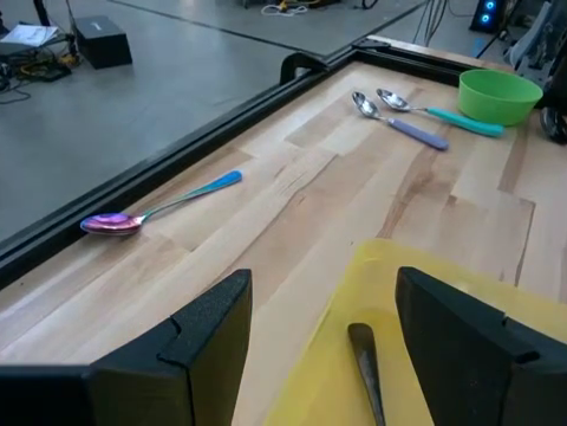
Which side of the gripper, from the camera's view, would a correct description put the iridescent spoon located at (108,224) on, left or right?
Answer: left
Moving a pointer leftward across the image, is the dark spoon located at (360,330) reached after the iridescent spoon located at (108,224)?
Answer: no
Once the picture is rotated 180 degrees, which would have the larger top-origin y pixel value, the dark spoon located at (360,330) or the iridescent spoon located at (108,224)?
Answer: the iridescent spoon
